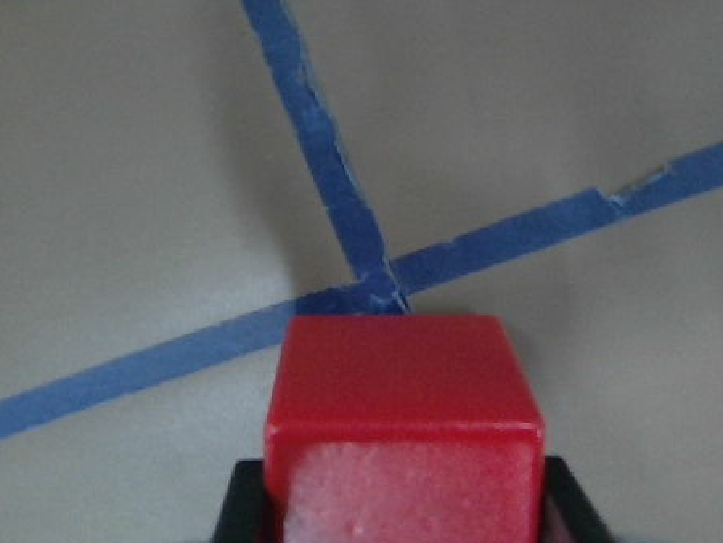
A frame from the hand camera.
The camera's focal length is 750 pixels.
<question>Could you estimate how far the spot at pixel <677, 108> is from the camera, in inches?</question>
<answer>Approx. 6.4in.</answer>
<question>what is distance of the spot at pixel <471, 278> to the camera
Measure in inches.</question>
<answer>Approx. 7.0in.</answer>
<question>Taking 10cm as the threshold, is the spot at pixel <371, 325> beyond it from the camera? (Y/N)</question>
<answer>Y.</answer>
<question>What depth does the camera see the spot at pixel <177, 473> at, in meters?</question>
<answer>Approx. 0.198m.</answer>
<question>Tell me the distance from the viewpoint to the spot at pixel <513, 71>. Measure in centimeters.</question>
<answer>Approx. 16.1cm.</answer>
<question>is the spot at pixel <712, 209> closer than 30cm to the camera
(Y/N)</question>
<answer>Y.</answer>
